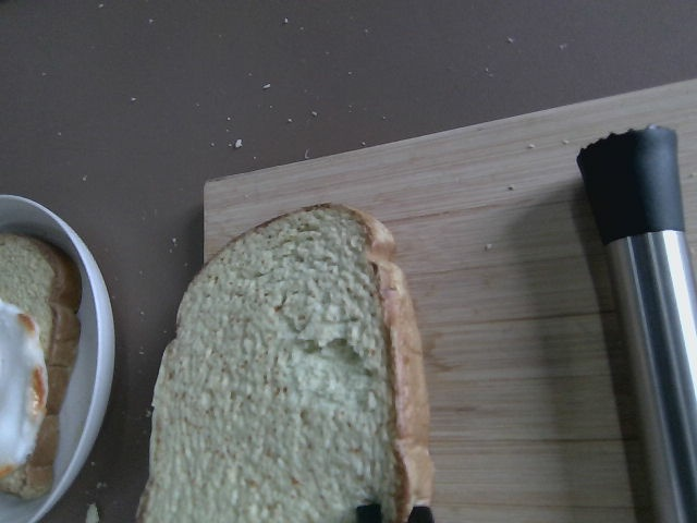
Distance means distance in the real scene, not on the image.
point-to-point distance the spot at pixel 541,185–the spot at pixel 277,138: 14.2cm
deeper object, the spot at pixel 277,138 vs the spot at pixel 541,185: The spot at pixel 277,138
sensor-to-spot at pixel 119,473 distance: 27.0cm
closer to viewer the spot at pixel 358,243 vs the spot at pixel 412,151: The spot at pixel 358,243
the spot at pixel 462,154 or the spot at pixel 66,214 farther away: The spot at pixel 66,214
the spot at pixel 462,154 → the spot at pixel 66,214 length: 25.1cm
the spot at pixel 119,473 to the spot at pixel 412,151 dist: 22.7cm
